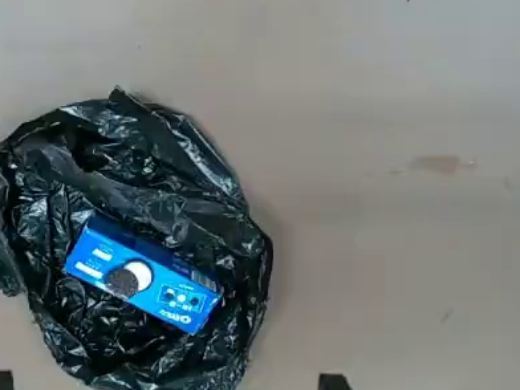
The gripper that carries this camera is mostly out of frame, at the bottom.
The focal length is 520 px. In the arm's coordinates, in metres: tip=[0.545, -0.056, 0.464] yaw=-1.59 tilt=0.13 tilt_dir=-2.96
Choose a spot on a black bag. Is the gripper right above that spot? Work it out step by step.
Black bag: at (128, 159)
Going straight down, the gripper lands at: (184, 168)
Offset right in the image ≈ -0.057 m
Offset up in the image ≈ 0.009 m
Image right, in the arm's axes = (cos(yaw), sin(yaw)) = (cos(-1.59), sin(-1.59)) = (-0.019, -1.000)
Image up, in the arm's axes = (-sin(yaw), cos(yaw)) = (1.000, -0.019)
Move = offset right × image right + offset up × image up = -0.057 × (-0.019, -1.000) + 0.009 × (1.000, -0.019) = (0.010, 0.057) m
Goal = tip + move = (0.545, -0.056) + (0.010, 0.057) = (0.555, 0.001) m
Length of the move = √(0.010² + 0.057²) = 0.058 m
Lined up (within 0.02 m)? 0.058 ≥ 0.02, so no
